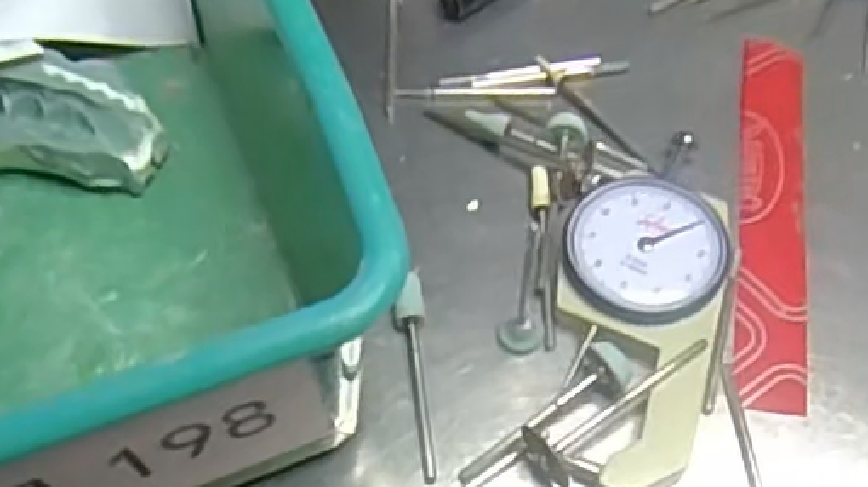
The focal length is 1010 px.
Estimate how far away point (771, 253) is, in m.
0.246
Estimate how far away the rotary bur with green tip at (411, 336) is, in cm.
21.8
